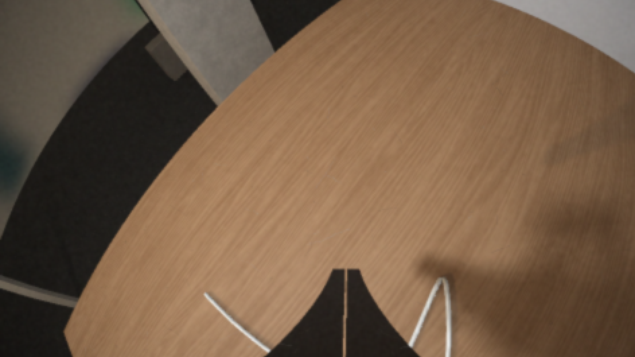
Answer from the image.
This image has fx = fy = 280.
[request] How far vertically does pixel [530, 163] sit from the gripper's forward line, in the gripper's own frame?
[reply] up by 6.1cm
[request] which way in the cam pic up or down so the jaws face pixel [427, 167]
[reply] up
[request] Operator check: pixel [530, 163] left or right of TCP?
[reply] right
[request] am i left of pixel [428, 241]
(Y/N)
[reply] Y
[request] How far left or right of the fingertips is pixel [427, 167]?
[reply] right by 7.8cm
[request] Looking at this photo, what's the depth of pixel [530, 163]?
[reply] 24.6cm
